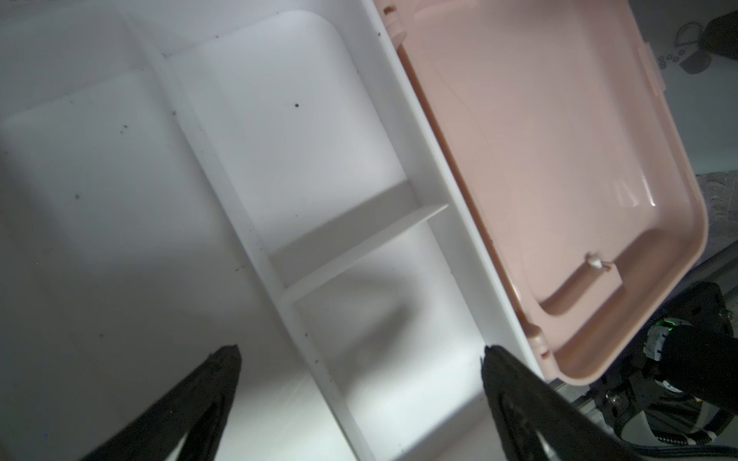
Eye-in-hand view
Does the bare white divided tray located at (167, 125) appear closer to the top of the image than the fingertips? yes
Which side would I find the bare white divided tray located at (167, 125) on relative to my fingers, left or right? left
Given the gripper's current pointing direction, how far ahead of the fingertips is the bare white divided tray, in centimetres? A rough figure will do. approximately 4 cm
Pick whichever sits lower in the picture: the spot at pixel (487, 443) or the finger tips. the spot at pixel (487, 443)
